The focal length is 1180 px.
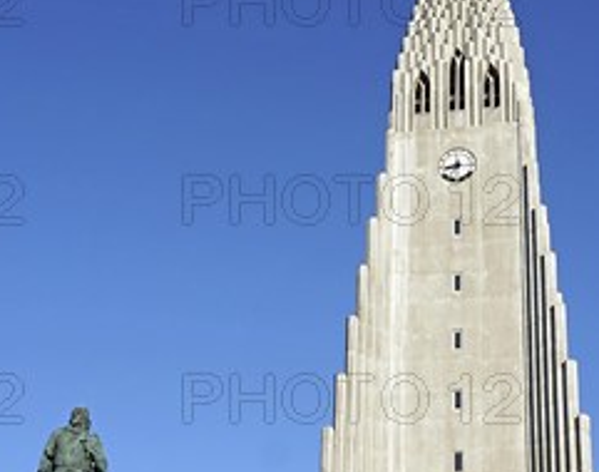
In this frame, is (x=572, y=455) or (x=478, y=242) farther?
(x=478, y=242)

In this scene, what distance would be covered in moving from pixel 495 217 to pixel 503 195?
1.19m

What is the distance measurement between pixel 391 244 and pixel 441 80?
9398mm

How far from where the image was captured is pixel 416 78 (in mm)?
57394

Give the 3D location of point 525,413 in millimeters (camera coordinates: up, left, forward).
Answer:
(-7252, -9256, 47286)

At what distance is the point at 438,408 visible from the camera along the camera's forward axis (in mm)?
48610

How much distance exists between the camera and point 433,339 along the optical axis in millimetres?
50052

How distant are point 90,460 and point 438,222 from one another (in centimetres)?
3481

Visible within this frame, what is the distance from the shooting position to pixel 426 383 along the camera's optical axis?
49.2 meters

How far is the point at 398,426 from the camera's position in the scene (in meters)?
48.5

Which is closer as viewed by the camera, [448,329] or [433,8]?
[448,329]

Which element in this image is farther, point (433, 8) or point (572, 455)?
point (433, 8)

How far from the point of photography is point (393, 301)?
50.9 metres

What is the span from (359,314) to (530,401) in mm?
8135

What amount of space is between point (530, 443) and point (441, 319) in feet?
22.8

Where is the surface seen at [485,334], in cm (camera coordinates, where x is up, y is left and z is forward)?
(-415, -792, 4950)

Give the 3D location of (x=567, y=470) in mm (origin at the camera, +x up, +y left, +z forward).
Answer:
(-8909, -10202, 43564)

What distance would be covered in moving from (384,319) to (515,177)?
8.95 m

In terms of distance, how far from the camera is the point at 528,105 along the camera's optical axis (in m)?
55.9

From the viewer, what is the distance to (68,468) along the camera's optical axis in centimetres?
1914

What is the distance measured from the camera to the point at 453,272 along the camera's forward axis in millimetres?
51288
